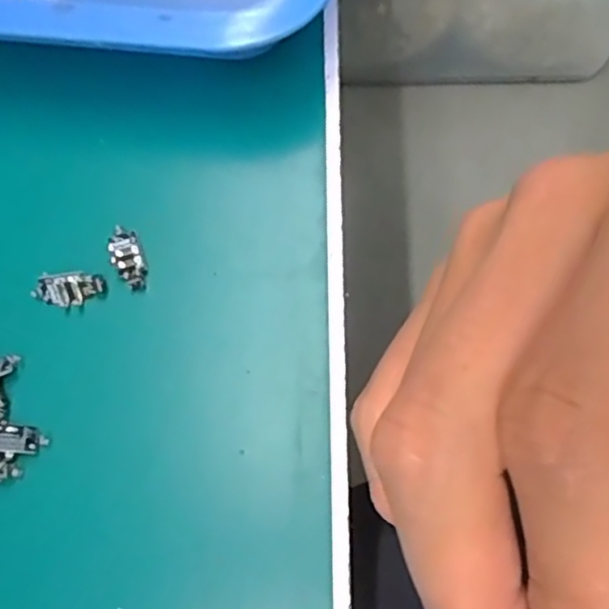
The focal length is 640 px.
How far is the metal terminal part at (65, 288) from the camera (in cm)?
25.0
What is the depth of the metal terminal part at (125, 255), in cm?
25.5
